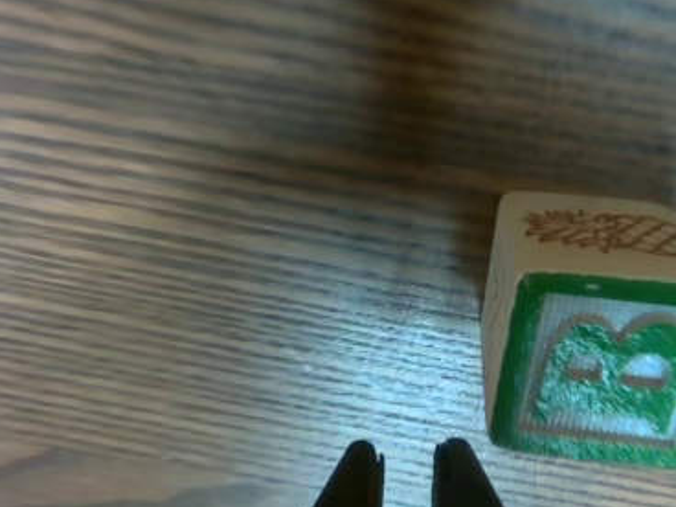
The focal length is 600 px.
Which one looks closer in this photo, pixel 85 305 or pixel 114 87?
pixel 114 87

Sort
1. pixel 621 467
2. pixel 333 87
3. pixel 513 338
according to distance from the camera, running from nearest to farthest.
pixel 513 338 → pixel 333 87 → pixel 621 467

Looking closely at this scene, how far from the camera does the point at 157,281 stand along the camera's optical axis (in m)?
0.119

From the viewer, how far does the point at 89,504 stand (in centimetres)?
15.1

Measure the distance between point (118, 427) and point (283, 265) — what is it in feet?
0.194

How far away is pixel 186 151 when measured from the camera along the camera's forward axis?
0.350 feet

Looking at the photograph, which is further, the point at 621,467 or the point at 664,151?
the point at 621,467

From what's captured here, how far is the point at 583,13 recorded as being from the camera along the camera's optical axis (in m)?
0.085

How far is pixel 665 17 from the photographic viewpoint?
0.272ft

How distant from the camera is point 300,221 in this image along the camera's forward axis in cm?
10.8

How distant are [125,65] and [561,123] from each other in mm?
72

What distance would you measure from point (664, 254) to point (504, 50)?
3.9 centimetres

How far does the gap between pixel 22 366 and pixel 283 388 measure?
58 mm

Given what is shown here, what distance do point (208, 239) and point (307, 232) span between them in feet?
0.062

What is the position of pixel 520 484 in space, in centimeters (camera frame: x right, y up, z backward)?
(4.0, -5.0, -12.5)

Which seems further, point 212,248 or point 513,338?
point 212,248

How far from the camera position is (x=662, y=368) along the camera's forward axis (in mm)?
71

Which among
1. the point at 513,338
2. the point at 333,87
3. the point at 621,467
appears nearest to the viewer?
the point at 513,338

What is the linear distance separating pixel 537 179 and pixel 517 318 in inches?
1.31

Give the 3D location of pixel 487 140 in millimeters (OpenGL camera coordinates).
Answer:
(24, 18, -95)

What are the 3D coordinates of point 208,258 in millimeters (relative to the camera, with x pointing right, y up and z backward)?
(-24, -1, -115)

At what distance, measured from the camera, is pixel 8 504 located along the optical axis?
0.512 feet

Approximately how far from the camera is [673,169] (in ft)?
0.300
